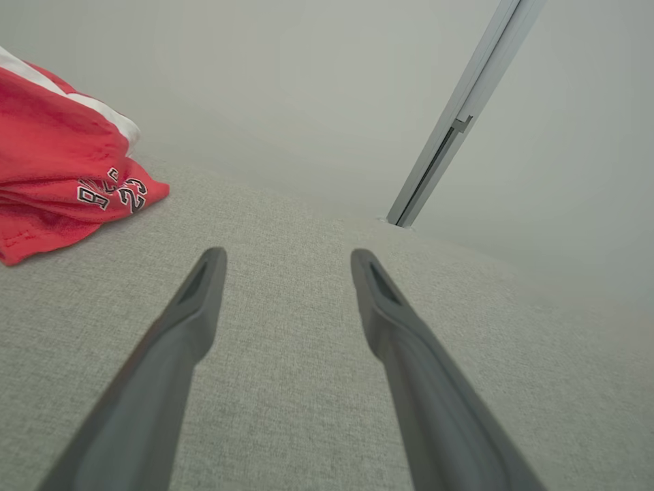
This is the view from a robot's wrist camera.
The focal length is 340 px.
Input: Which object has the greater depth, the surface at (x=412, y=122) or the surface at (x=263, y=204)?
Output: surface at (x=412, y=122)
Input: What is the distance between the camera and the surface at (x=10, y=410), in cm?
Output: 14.0
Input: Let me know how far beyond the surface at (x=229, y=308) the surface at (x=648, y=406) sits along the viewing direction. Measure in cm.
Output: 8.3
